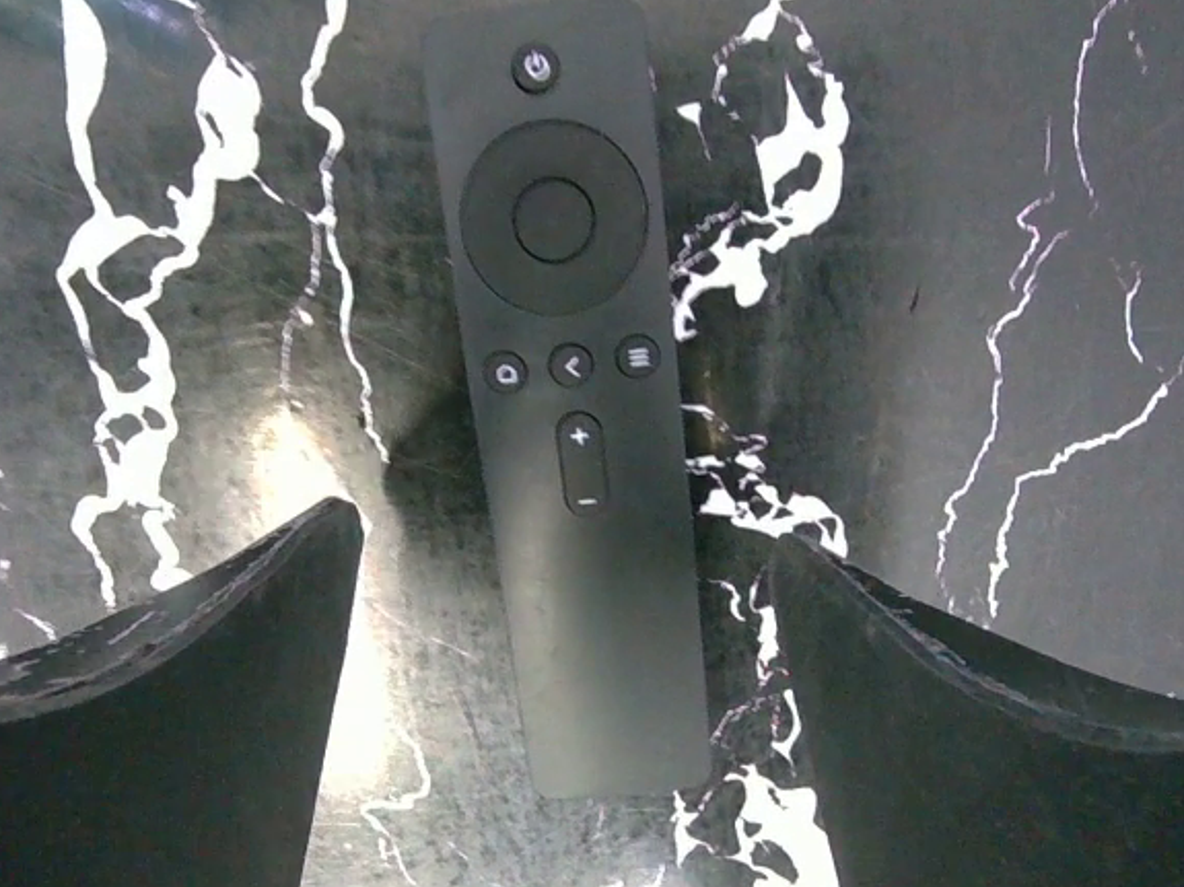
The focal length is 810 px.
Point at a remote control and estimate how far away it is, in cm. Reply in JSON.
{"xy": [536, 89], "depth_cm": 13.3}
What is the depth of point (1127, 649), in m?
0.17
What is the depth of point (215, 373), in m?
0.16
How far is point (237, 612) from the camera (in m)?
0.10
